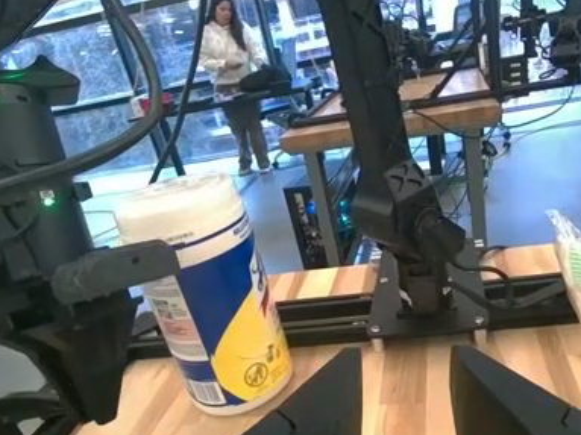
Compared to 0.06 meters, is the white-lidded canister near (213, 305) wider? Answer yes or no.

yes

real length of the white-lidded canister near (213, 305)? A rough figure will do.

about 0.22 meters

What's the depth of the white-lidded canister near (213, 305) in this frame? A rough figure will do.

about 0.42 meters

